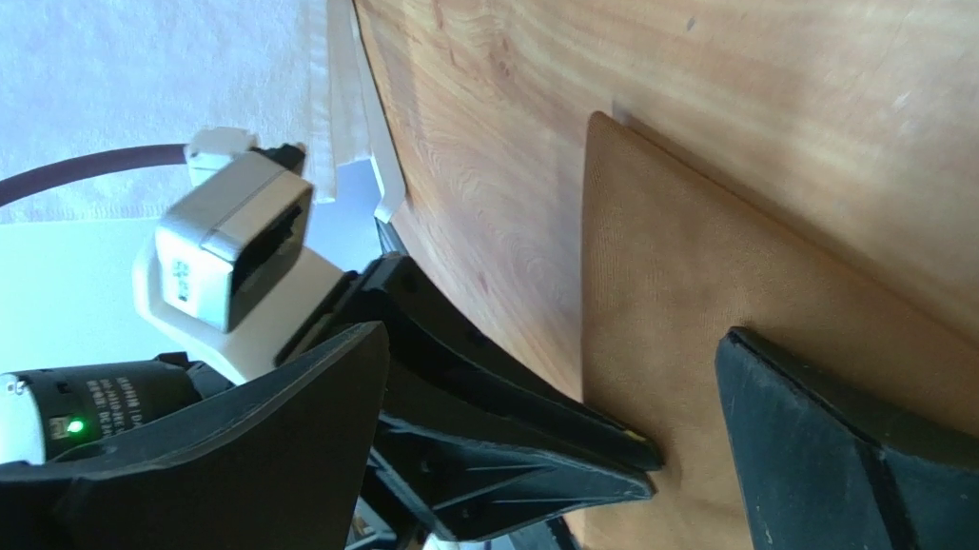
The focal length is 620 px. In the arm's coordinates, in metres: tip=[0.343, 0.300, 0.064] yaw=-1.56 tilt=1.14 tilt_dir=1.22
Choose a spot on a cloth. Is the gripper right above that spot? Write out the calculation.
Cloth: at (699, 267)
Where the gripper would land: (715, 285)
Offset right in the image ≈ -0.007 m
Offset up in the image ≈ 0.002 m
Image right, in the arm's axes = (cos(yaw), sin(yaw)) = (cos(-1.56), sin(-1.56)) = (0.011, -1.000)
Image up, in the arm's axes = (-sin(yaw), cos(yaw)) = (1.000, 0.011)
Move = offset right × image right + offset up × image up = -0.007 × (0.011, -1.000) + 0.002 × (1.000, 0.011) = (0.002, 0.007) m
New position = tip + move = (0.343, 0.300) + (0.002, 0.007) = (0.345, 0.307) m
Length of the move = √(0.002² + 0.007²) = 0.007 m
Lined up (within 0.02 m)? 0.007 < 0.02, so yes
